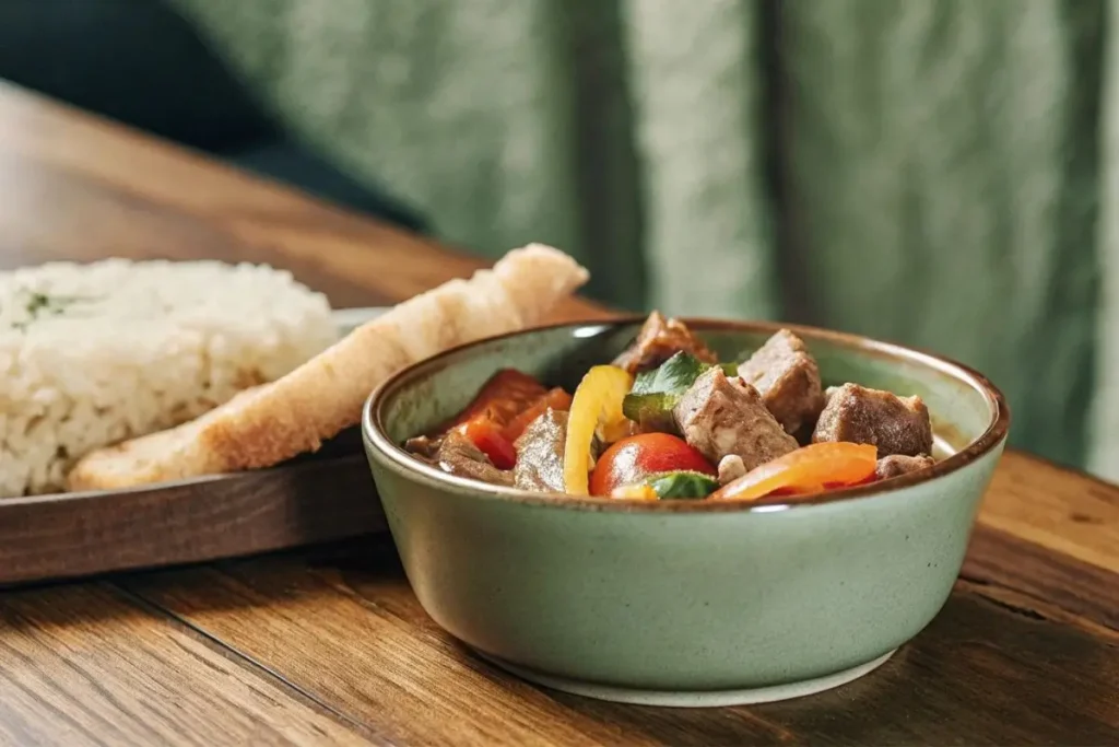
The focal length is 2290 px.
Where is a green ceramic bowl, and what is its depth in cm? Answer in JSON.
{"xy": [685, 552], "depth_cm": 49.4}
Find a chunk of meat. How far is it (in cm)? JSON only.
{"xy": [730, 421], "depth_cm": 53.9}
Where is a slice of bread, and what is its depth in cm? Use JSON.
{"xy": [340, 378], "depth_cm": 59.7}
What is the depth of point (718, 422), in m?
0.538
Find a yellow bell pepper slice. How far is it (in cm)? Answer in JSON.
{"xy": [593, 419], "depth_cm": 56.5}
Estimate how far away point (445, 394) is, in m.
0.595
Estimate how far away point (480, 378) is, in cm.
60.3
